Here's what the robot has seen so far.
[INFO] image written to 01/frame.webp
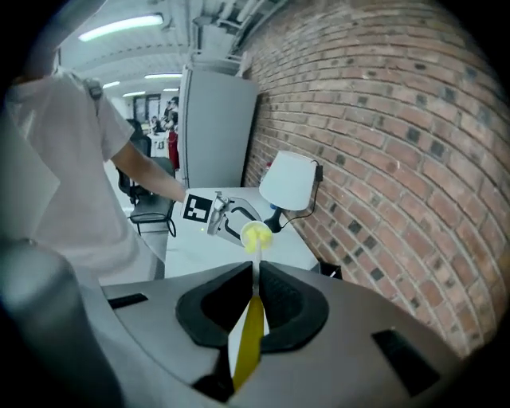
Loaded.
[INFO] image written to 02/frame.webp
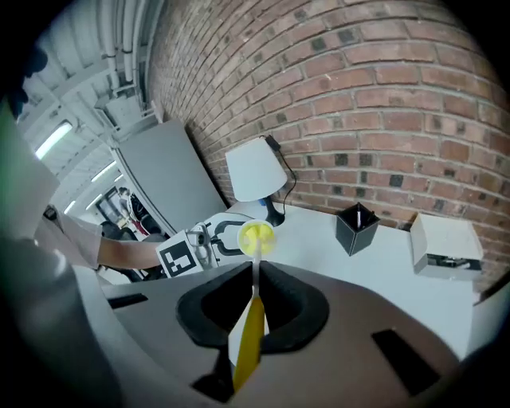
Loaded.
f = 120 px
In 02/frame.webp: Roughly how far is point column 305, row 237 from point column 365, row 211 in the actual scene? 8.9 inches
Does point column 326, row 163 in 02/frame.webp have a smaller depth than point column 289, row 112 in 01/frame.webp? yes
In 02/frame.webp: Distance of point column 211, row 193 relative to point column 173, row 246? 35.7 inches
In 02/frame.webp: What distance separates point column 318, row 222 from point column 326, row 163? 9.3 inches
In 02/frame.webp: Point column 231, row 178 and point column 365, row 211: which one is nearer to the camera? point column 365, row 211
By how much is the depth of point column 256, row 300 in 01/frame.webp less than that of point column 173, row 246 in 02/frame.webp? 3.3 inches
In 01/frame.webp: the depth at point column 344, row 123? 13.6 inches
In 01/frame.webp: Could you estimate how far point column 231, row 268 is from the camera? 3.6 inches
